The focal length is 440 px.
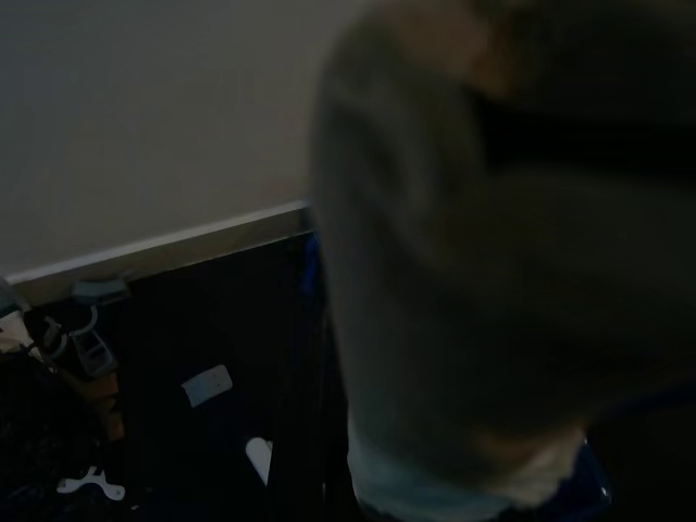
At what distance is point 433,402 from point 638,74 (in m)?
0.06

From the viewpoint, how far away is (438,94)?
0.242 feet

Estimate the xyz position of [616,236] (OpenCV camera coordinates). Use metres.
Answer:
(0.037, -0.003, 0.062)

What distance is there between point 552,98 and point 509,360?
4.1 cm

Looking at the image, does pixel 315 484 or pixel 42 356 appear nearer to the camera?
pixel 315 484

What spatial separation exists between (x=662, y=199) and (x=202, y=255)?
0.77 m

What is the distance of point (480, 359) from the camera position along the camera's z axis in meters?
0.06

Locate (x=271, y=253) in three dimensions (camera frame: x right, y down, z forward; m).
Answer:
(-0.146, -0.005, 0.793)

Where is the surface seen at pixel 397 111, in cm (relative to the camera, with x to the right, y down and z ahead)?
(0.7, -2.4, 7.4)

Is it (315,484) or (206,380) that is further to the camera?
(206,380)

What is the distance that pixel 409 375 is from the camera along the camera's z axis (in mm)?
64

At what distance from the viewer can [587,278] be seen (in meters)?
0.06

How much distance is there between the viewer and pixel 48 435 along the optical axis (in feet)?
1.84

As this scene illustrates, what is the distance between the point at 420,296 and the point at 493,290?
0.035 ft

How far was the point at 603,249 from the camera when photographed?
0.06m

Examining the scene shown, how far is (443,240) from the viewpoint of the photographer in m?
0.07

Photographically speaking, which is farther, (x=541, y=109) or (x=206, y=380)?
(x=206, y=380)

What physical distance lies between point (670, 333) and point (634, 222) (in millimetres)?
16

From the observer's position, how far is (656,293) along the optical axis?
60 mm

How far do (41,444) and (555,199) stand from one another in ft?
2.26

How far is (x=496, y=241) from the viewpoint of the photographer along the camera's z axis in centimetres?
6.8
